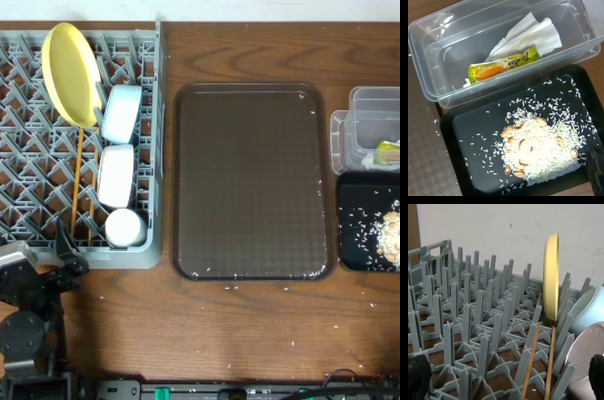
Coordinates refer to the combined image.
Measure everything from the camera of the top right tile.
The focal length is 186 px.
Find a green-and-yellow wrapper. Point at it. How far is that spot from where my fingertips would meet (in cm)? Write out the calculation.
Where the fingertips would meet: at (492, 160), depth ≈ 9.5 cm
Green-and-yellow wrapper: at (506, 64), depth ≈ 33.2 cm
Forward = object depth − fingertip depth = 33.2 − 9.5 = 23.7 cm
Right of the fingertips ≈ 2.4 cm
Down from the fingertips ≈ -8.6 cm
Total distance = √(forward² + right² + down²) = √(23.7² + 2.4² + (-8.6)²) = 25.3 cm
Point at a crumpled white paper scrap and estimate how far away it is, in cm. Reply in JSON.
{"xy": [531, 33], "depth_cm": 33.9}
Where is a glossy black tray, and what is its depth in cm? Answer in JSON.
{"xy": [467, 134], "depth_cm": 35.3}
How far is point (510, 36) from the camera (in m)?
0.348
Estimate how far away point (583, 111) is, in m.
0.337
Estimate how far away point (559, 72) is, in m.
0.348
